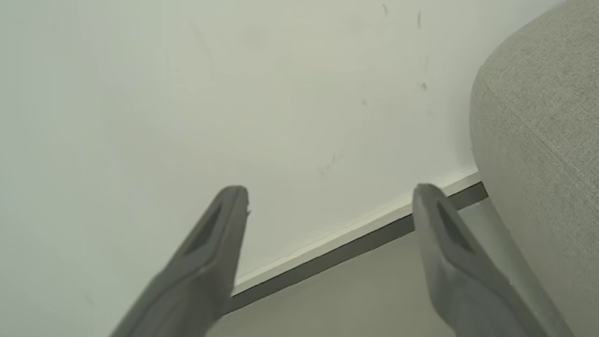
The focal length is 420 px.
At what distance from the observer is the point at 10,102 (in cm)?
63.7

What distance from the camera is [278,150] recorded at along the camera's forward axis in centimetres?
66.0

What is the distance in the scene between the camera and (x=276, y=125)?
2.092 ft

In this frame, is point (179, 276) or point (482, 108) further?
point (482, 108)

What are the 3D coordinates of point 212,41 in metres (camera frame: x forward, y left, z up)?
(0.576, 0.113, 0.169)

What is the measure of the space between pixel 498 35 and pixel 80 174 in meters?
0.667

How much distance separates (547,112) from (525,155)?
3.9 centimetres

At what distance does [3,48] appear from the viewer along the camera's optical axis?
595mm

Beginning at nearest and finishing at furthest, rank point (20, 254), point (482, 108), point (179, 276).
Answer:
point (179, 276) → point (482, 108) → point (20, 254)

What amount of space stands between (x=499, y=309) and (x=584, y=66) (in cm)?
32.4

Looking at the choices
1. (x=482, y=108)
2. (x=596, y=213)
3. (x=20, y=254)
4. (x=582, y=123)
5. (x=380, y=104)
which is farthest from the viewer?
(x=20, y=254)

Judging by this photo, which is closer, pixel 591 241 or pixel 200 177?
pixel 591 241

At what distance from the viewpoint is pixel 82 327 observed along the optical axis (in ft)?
2.965

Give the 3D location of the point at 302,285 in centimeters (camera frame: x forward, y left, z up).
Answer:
(80.9, -0.8, -23.0)

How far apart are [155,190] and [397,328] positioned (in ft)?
1.470

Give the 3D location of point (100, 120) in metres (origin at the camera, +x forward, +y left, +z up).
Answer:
(0.646, 0.290, 0.070)

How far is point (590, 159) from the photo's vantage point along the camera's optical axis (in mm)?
262

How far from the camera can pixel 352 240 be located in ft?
2.415

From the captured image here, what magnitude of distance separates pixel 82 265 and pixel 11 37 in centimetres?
41.6

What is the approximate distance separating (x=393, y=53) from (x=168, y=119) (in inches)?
13.45

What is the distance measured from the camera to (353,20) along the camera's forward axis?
55.1 cm

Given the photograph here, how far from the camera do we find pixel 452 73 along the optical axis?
22.85 inches

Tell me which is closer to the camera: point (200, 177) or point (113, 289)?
point (200, 177)
